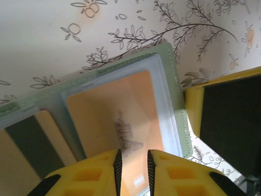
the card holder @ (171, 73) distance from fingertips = 2.7 in
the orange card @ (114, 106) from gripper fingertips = 1.3 in
